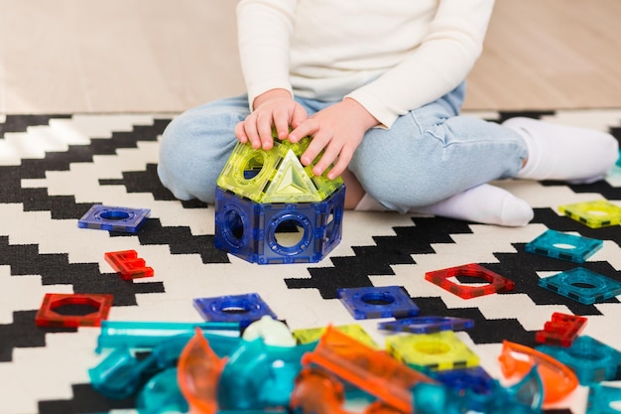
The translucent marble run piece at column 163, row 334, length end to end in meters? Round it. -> 0.1 m
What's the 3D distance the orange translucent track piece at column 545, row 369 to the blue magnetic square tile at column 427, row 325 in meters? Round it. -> 0.1 m
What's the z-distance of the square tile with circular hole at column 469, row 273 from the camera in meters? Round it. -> 1.3 m
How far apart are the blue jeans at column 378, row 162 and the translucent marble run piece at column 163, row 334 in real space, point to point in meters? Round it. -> 0.3 m
